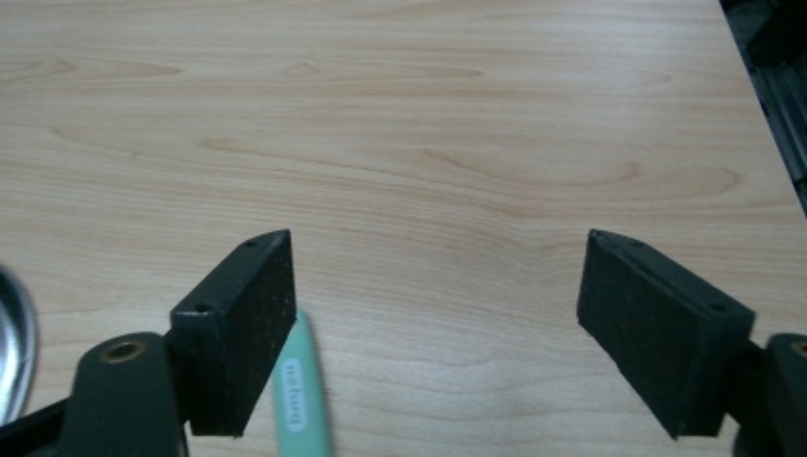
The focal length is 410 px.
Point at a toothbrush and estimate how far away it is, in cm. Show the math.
Location: (301, 395)
Opposite edges: (273, 387), (323, 382)
Span in the image = √((323 − 273)² + (387 − 382)²) = 50 px
Real span ≈ 1.7 cm
Depth = focal length × real span ÷ span in the image = 410 × 1.7 ÷ 50 = 13.9 cm
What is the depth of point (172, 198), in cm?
19.9
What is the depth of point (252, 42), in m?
0.25
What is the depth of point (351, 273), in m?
0.17
